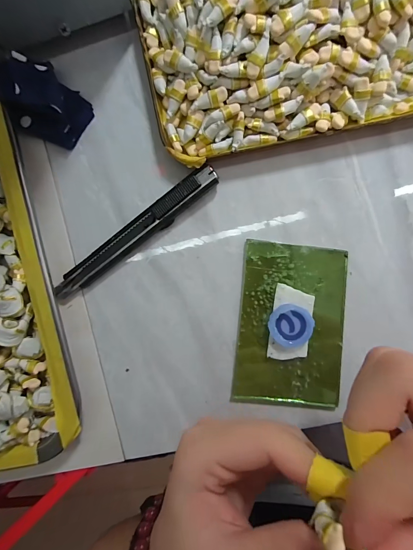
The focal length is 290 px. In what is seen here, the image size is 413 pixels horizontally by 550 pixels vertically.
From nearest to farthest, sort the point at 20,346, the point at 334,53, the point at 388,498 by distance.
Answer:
the point at 388,498 → the point at 334,53 → the point at 20,346

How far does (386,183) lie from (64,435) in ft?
0.857

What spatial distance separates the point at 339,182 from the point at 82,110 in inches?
6.91

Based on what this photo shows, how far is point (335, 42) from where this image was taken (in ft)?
0.544

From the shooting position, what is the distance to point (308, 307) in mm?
182

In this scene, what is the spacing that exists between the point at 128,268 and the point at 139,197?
0.049 m

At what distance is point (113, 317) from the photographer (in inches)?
7.97

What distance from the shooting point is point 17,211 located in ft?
0.612

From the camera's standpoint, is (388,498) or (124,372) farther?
(124,372)

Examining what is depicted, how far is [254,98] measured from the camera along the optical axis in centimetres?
17.0

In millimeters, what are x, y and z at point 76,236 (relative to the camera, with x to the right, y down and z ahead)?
(-92, -26, 205)

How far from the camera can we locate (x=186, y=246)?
198mm

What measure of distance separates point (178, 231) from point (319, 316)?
0.356 feet

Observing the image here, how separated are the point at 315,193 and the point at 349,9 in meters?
0.096

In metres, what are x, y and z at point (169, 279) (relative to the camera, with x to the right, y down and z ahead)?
(-0.025, 0.004, 0.197)

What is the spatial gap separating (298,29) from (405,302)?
0.168 metres

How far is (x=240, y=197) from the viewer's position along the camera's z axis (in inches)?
7.62

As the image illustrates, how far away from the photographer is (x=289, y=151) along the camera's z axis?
0.616 feet

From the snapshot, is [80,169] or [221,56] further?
[80,169]

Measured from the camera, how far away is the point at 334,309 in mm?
183

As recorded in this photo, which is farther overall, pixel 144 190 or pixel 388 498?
pixel 144 190

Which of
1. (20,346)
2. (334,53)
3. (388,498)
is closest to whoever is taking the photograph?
(388,498)

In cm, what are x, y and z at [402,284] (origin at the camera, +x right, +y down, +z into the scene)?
(12.5, 0.7, 18.3)
